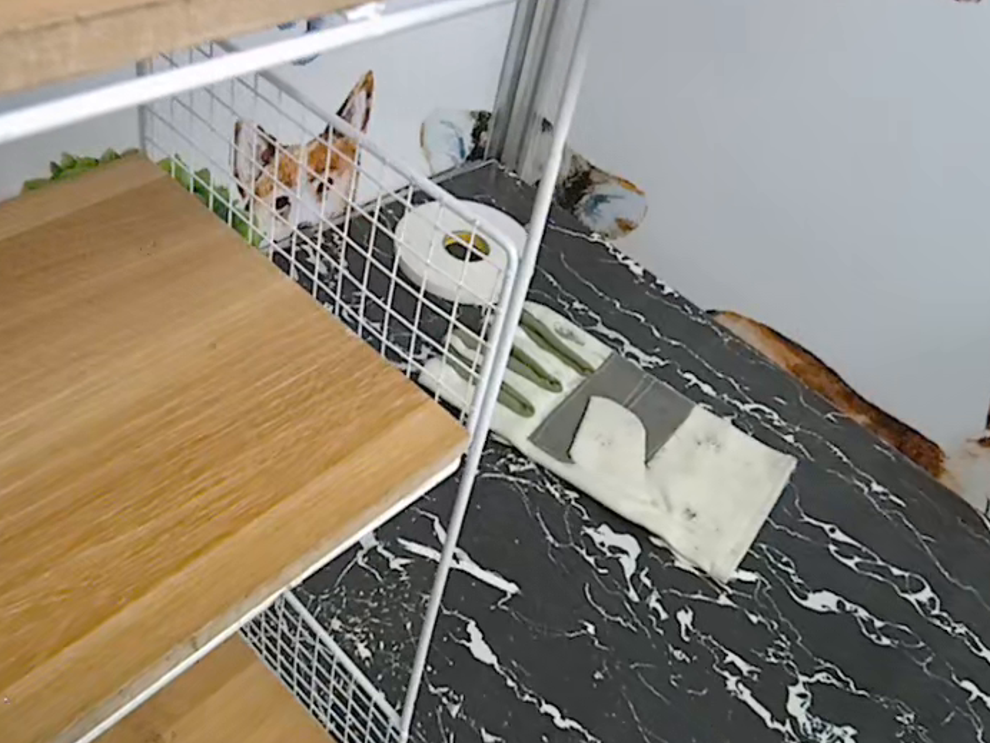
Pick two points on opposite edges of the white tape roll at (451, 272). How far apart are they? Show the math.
Real size ≈ 10.0 cm
Edge pixels: (394, 229), (506, 267)
Size in pixels = √((506 - 394)² + (267 - 229)²) = 118 px
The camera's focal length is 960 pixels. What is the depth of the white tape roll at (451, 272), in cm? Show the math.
Depth = focal length · real size / size in pixels = 960 · 10.0 / 118 = 81.4 cm
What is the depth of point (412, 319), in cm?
74.9
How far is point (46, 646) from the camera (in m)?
0.247
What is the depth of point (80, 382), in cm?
30.8
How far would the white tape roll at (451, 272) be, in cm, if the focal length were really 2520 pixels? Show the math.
Depth = focal length · real size / size in pixels = 2520 · 10.0 / 118 = 213.6 cm
